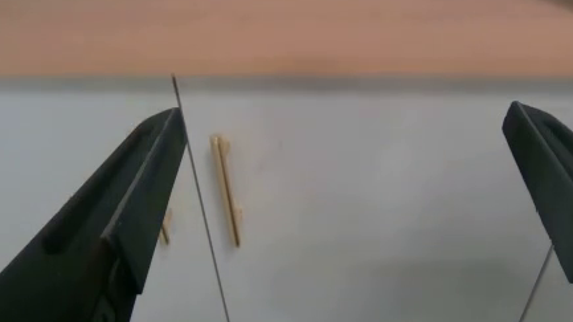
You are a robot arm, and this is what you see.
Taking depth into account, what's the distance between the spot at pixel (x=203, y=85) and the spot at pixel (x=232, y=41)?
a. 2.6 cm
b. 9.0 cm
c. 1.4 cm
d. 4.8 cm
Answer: d. 4.8 cm
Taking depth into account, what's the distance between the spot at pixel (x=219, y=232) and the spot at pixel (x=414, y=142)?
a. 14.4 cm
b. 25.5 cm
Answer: b. 25.5 cm
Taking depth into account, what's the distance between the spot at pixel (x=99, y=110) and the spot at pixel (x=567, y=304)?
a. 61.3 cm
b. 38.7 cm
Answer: a. 61.3 cm
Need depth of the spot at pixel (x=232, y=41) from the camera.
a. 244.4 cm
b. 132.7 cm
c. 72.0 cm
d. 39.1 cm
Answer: d. 39.1 cm
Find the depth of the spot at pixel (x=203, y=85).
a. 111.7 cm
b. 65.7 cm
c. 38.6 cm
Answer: c. 38.6 cm
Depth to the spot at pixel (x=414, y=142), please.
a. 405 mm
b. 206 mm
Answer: a. 405 mm
